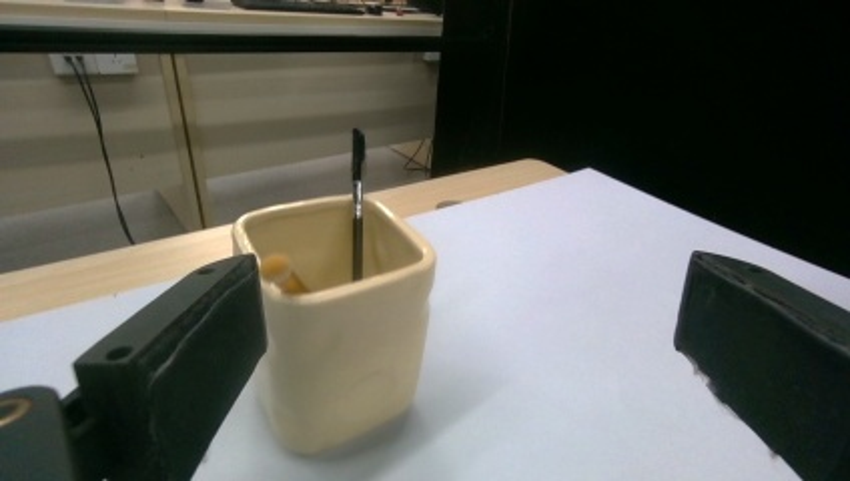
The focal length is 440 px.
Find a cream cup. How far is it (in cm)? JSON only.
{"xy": [341, 321], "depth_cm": 18.2}
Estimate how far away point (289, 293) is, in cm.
17.2
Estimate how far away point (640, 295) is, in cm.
38.9
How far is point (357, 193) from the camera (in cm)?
25.0
